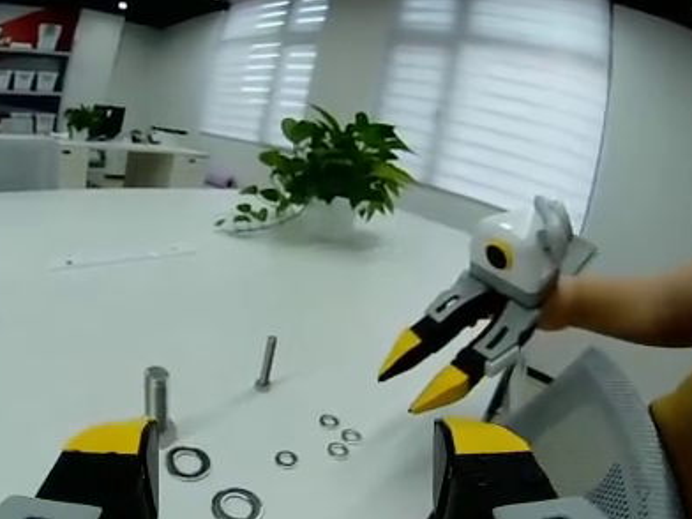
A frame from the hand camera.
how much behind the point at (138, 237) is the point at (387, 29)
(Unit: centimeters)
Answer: 200cm
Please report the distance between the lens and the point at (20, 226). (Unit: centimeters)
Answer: 54cm
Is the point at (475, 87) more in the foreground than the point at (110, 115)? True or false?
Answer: true
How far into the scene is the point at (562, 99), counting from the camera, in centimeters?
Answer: 204cm
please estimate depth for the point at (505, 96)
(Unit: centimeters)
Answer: 226cm
